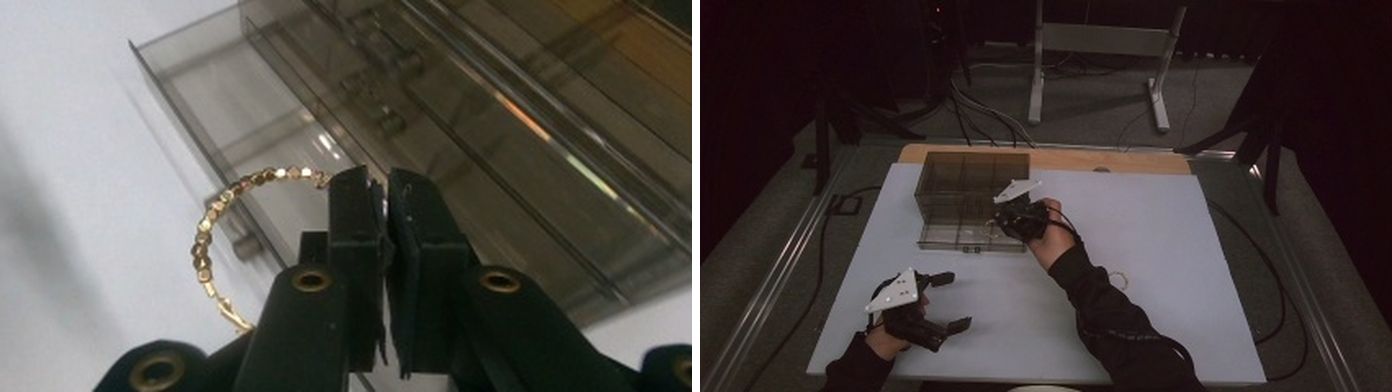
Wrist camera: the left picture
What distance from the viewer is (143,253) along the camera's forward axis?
0.210 metres

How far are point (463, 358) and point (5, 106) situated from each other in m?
0.271

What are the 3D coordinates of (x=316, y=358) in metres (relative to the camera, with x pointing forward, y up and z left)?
(0.058, -0.020, 0.004)

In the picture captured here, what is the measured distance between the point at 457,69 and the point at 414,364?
4.16 inches

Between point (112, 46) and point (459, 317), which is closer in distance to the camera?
point (459, 317)

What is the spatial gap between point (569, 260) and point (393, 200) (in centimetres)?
9.0

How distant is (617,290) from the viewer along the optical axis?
145mm

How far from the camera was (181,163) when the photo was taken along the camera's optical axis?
0.235 m

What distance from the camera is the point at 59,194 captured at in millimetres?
219

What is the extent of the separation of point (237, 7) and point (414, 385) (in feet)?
0.695

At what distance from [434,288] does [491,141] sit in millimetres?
95

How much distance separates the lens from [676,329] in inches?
8.66

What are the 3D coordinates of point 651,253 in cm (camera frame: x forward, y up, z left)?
(12.9, -1.6, -8.3)

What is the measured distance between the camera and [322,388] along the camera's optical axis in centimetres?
5.4

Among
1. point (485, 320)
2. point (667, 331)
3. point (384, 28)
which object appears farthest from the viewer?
point (667, 331)

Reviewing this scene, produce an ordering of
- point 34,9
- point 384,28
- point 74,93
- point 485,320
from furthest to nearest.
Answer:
1. point 34,9
2. point 74,93
3. point 384,28
4. point 485,320

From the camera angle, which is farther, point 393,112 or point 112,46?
point 112,46

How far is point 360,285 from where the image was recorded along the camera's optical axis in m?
0.079

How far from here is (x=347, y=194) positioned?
96 millimetres

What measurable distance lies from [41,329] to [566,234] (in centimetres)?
20.6

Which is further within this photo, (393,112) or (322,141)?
(322,141)

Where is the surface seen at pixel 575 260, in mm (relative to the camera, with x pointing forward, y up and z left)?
(154, -21, -74)

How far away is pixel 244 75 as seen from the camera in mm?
264
